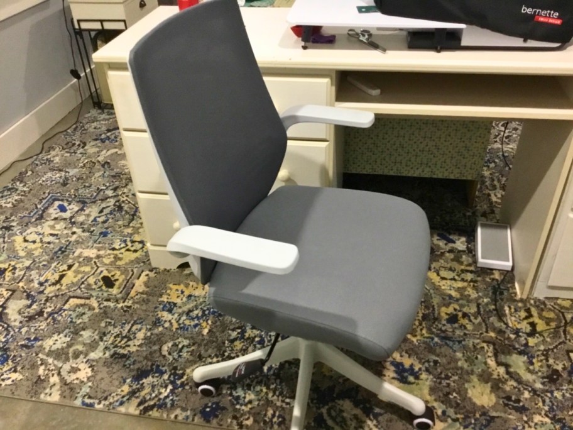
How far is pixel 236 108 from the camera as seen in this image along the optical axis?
106cm

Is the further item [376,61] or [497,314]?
[497,314]

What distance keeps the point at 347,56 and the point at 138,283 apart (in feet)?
3.29

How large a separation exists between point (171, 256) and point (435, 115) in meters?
0.96

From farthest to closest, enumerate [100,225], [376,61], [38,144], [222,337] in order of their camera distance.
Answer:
[38,144], [100,225], [222,337], [376,61]

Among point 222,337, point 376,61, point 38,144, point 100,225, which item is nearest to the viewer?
point 376,61

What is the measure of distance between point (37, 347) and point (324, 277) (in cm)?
99

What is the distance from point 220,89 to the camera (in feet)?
3.34

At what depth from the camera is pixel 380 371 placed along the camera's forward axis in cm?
135

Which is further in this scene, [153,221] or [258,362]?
[153,221]

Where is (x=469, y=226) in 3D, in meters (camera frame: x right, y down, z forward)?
(0.69, 0.04, 1.86)

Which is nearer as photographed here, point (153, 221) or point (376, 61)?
point (376, 61)

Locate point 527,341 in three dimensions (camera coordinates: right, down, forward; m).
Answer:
(0.69, 0.36, 1.42)

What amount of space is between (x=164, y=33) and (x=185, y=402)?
0.92m

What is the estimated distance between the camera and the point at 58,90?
2736 mm

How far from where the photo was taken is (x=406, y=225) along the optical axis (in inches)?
43.1

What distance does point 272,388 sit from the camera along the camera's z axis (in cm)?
133

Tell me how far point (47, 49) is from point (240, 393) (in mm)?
2203

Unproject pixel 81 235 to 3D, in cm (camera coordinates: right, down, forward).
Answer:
(-79, 8, 190)

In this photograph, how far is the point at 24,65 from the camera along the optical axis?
2459 millimetres

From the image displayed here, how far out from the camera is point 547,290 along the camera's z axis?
154 centimetres

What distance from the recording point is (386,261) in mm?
1004

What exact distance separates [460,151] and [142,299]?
4.12 ft
